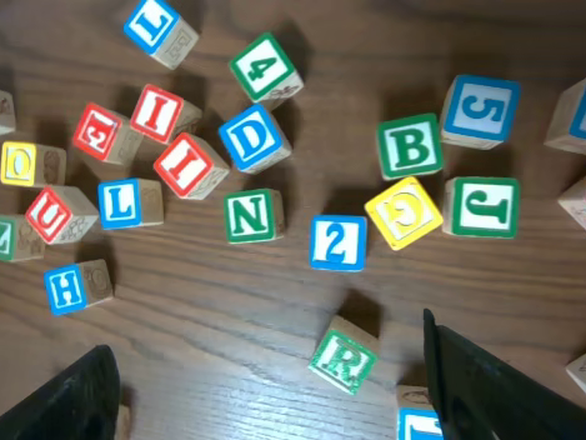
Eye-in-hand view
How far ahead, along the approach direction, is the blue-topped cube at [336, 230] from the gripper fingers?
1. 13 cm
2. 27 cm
1
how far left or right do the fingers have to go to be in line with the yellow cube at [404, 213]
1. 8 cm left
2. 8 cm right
2
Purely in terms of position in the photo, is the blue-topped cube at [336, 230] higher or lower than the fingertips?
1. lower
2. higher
2
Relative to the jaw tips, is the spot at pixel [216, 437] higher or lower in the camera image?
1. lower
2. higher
1
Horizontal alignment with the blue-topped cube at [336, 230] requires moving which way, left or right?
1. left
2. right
2
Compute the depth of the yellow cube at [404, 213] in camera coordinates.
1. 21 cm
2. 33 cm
1
